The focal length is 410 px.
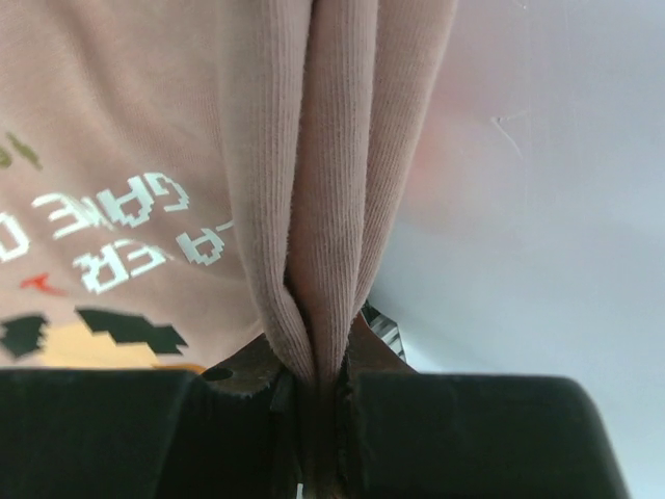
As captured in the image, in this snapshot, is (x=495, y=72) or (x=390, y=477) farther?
(x=495, y=72)

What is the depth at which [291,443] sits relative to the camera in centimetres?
6.9

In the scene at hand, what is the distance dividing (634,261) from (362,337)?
0.179m

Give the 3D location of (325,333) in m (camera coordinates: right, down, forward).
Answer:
(-0.003, 0.018, 0.085)

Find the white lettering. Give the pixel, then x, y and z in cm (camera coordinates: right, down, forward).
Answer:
(138, 211), at (-9.2, -1.6, 18.5)

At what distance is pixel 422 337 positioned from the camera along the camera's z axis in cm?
42.3

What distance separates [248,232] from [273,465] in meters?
0.039

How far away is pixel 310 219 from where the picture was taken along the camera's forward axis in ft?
0.252

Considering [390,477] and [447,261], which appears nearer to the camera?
[390,477]

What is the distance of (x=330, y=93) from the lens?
0.068m

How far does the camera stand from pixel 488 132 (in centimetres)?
22.8

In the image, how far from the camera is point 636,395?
24.9cm

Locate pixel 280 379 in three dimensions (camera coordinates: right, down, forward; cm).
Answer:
(-1.1, 2.3, 7.2)

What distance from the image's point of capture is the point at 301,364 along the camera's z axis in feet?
0.267

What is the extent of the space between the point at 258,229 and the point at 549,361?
0.944 feet

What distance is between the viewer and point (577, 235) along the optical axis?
0.726 feet

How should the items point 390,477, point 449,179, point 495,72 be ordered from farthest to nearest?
point 449,179 > point 495,72 > point 390,477

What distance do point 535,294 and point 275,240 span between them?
9.43 inches
